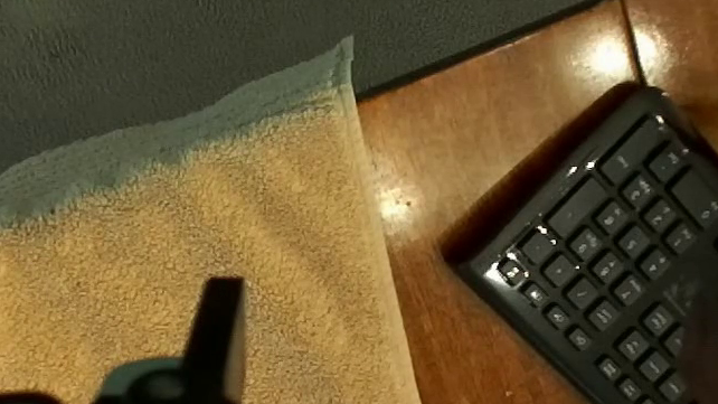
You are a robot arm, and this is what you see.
Find the distance between the surface at 519,82 and the camera. Answer in m. Digits only.

0.420

Let me check the distance from the surface at 41,128 to the surface at 413,386. Answer in m. Digits only.

0.832

Find the distance between the surface at 133,6 and the surface at 577,243. Answer in m. Digits only.

0.831

